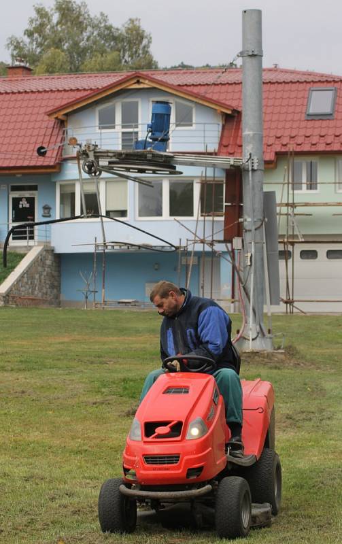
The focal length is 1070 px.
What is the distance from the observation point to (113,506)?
23.7 feet

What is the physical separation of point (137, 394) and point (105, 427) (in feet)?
6.90

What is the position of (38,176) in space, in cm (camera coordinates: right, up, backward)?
(-526, 379, -4231)

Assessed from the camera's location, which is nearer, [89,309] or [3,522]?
[3,522]

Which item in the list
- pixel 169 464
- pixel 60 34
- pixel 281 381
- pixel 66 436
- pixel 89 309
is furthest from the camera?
pixel 60 34

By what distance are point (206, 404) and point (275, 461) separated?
1.08 meters

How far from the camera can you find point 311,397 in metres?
14.6

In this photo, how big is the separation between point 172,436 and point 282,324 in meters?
21.3

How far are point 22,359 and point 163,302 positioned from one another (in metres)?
10.4

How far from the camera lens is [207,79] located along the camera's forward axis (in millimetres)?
43500

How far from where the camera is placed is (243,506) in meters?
7.30

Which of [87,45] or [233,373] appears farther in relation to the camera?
[87,45]

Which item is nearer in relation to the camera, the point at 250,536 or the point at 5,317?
the point at 250,536

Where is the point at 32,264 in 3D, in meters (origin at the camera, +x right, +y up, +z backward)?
(-5.01, 0.26, -38.47)

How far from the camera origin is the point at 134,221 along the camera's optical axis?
1569 inches

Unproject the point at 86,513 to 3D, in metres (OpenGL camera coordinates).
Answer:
(-0.63, -1.81, -7.98)

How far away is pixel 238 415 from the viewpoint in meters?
7.71

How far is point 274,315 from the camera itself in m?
32.6

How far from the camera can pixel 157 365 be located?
59.1 ft

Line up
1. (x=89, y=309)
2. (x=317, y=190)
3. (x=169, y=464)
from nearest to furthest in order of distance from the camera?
(x=169, y=464) < (x=89, y=309) < (x=317, y=190)

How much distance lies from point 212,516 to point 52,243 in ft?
113

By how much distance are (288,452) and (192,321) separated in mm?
3203

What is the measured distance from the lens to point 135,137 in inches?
1564
